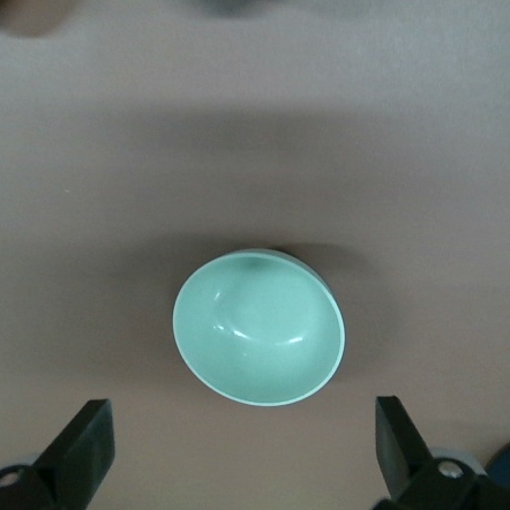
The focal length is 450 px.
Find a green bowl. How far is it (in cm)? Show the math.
Pixel: (257, 322)
Endpoints: (222, 257), (295, 401)
Span in pixels = √((295 - 222)² + (401 - 257)²) = 161 px
Actual span ≈ 13.2 cm
Depth = focal length · actual span / span in pixels = 450 · 13.2 / 161 = 36.9 cm
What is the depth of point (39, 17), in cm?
34.2
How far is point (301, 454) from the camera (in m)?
0.445
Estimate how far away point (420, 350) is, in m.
0.386
